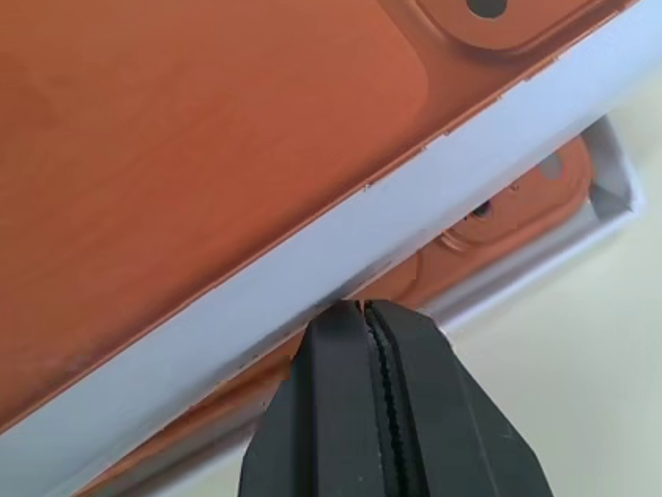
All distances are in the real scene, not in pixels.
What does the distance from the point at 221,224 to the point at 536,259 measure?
3.43 inches

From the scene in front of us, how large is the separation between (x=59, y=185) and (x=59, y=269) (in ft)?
0.043

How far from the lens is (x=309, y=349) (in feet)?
0.252

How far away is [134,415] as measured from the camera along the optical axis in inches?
3.38

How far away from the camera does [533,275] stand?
151 millimetres

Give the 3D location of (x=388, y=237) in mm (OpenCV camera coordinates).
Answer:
(9, -2, 94)

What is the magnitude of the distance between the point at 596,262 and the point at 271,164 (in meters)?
0.098

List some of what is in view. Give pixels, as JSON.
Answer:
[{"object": "white box", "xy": [555, 237]}, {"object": "phone", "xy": [505, 209]}]

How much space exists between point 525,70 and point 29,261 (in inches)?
3.26

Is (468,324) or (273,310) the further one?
(468,324)

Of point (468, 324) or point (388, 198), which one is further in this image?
point (468, 324)

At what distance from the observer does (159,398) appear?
8.7cm

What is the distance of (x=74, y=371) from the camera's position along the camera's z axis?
89 millimetres

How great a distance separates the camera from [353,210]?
0.306ft

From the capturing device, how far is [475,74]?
10.3cm

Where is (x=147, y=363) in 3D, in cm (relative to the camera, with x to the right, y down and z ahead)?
(-2.6, 1.6, 8.6)

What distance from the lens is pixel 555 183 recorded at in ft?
0.481
